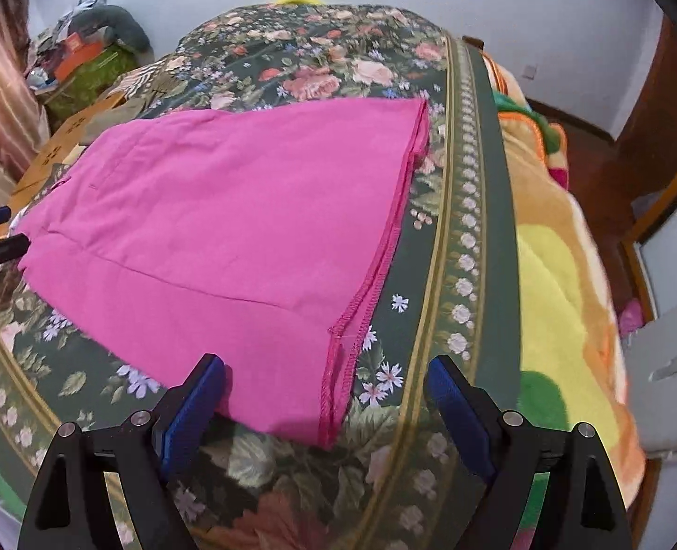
(1) Find the distance between the point at (x=336, y=472) and the camera. Measure in cm. Tell me briefly.
Solution: The range from the camera to the point at (x=336, y=472) is 9.4 cm.
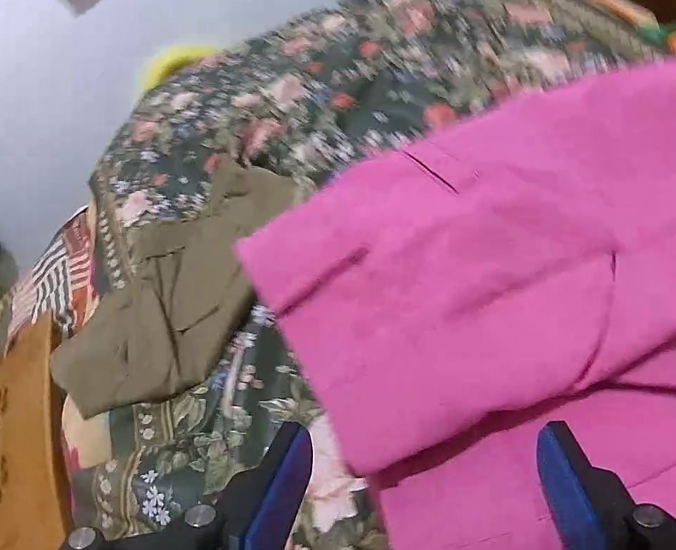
(2) Find the distance between the point at (x=239, y=13) and the camera. Measure in cm. Tell me briefly.
Solution: The range from the camera to the point at (x=239, y=13) is 121.8 cm.
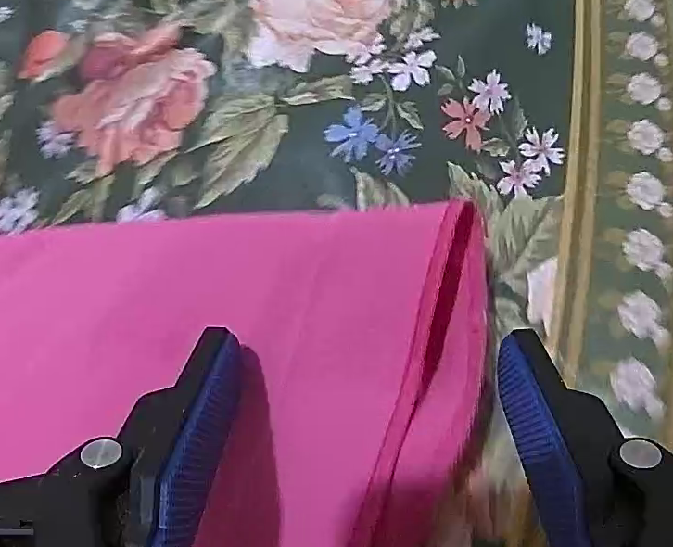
(3) Find the distance between the point at (x=264, y=105) and the camera. Measure in cm. Tell me briefly.
Solution: The range from the camera to the point at (x=264, y=105) is 17.8 cm.
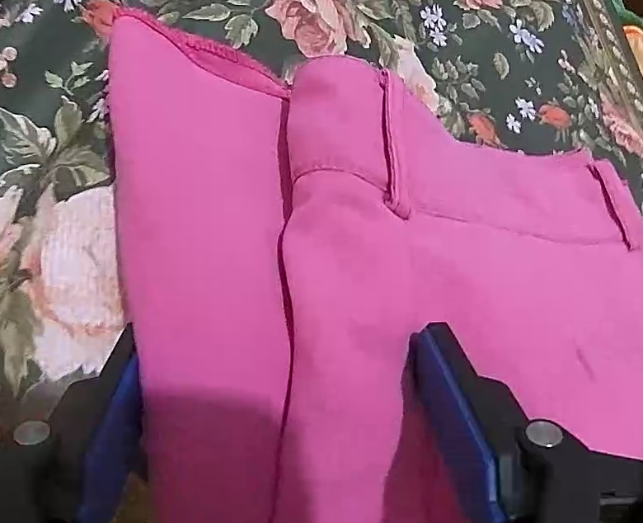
(4) Find the distance between the point at (x=546, y=324) and the camera. Measure in cm. Tell me briefly.
Solution: The range from the camera to the point at (x=546, y=324) is 15.7 cm.
